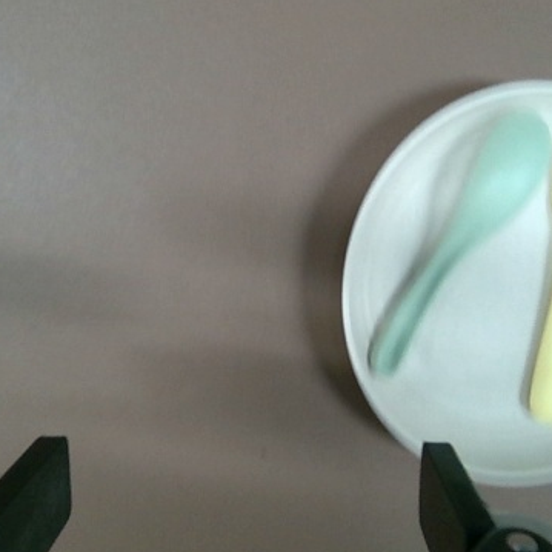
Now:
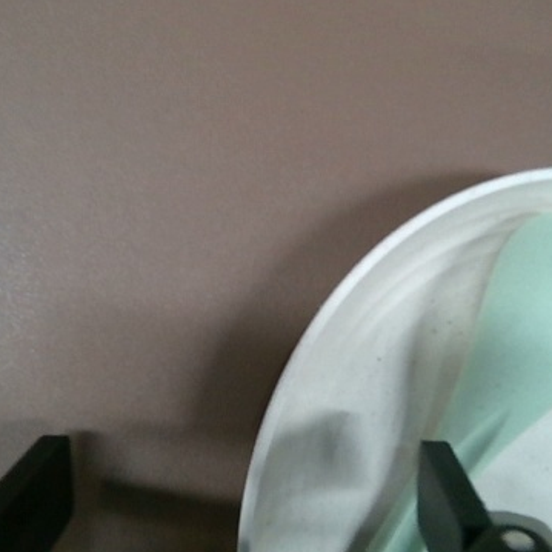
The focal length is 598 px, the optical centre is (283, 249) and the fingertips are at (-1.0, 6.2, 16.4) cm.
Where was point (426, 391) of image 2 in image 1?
[439, 216]
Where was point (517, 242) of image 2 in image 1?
[496, 128]
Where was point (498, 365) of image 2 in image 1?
[481, 200]
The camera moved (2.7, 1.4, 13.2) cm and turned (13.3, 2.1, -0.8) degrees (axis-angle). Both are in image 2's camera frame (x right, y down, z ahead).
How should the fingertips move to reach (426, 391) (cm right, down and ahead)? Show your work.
Same point in image 1: (439, 216)
Lens distortion: small
With the camera's turn undone = (439, 216) rotated by (-13.3, -2.1, 0.8) degrees = (417, 358)
Shift in y = 358 - 391 = -33 px
Pixels from centre = 358 - 249 = 109 px
Depth = (focal length × move down - pixels from centre × move ahead) / shift = (598 × 1.4 - 109 × 13.2) / (-33) = (837.2 - 1438.8) / (-33) = -601.6 / (-33) = 18.2 cm
Right of the camera = (x - centre x) × depth / focal length = (426 - 283) × 18.2 / 598 = 4.4 cm
Down from the camera = (y - centre y) × depth / focal length = (391 - 249) × 18.2 / 598 = 4.3 cm
Offset = (right, down, depth) - fingertips = (4.4, 4.3, 18.2) - (-1.0, 6.2, 16.4) = (5.4, -1.9, 1.8) cm
Would the fingertips close on that exact spot? no
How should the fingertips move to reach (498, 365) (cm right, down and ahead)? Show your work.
Same point in image 1: (481, 200)
Lens distortion: small
With the camera's turn undone = (481, 200) rotated by (-13.3, -2.1, 0.8) degrees = (458, 342)
Shift in x = 458 - 498 = -40 px
Pixels from centre = 458 - 283 = 175 px
Depth = (focal length × move right - pixels from centre × move ahead) / shift = (598 × 2.7 - 175 × 13.2) / (-40) = (1614.6 - 2310) / (-40) = -695.4 / (-40) = 17.4 cm
Right of the camera = (x - centre x) × depth / focal length = (498 - 283) × 17.4 / 598 = 6.3 cm
Down from the camera = (y - centre y) × depth / focal length = (365 - 249) × 17.4 / 598 = 3.4 cm
Offset = (right, down, depth) - fingertips = (6.3, 3.4, 17.4) - (-1.0, 6.2, 16.4) = (7.3, -2.8, 1.0) cm
Would the fingertips close on that exact spot? no
